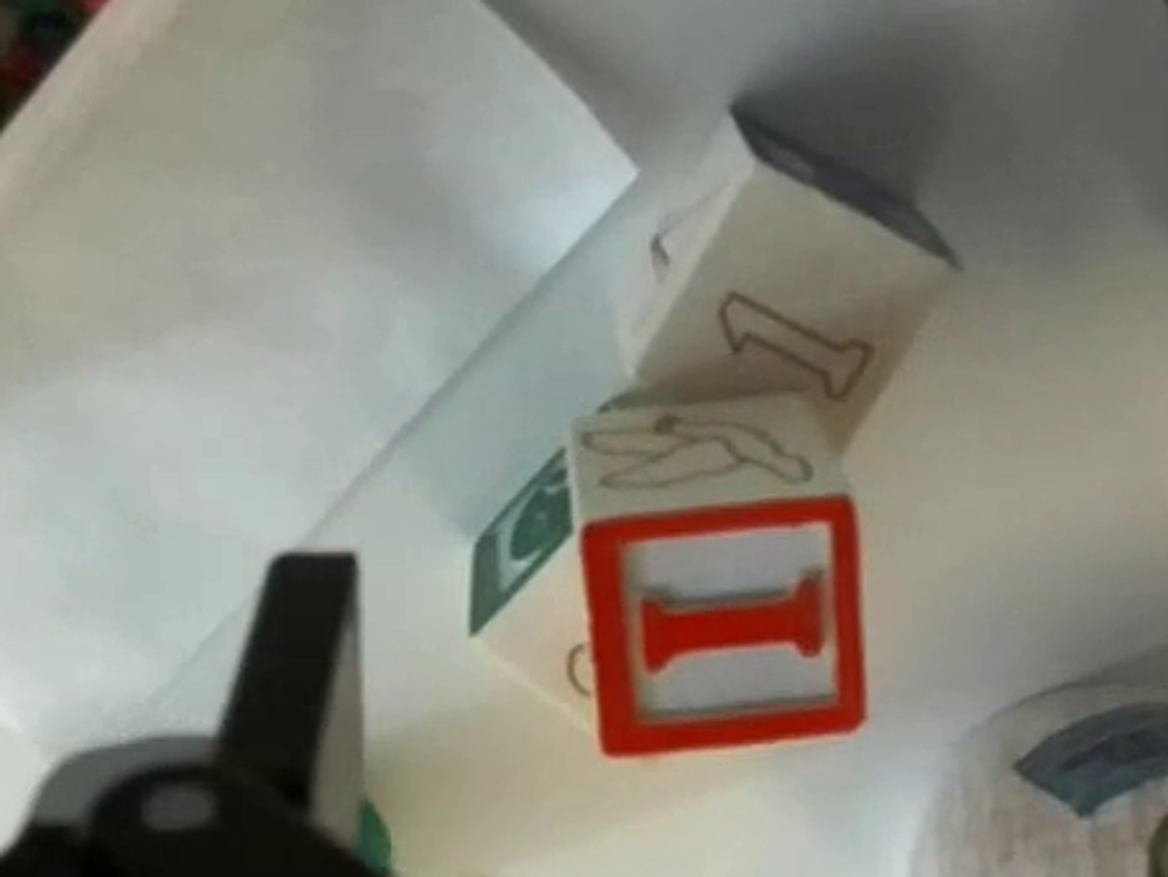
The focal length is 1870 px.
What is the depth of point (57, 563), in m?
0.263
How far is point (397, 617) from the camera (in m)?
0.268
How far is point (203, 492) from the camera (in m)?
0.259
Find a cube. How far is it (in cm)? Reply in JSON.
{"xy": [709, 497], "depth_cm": 19.7}
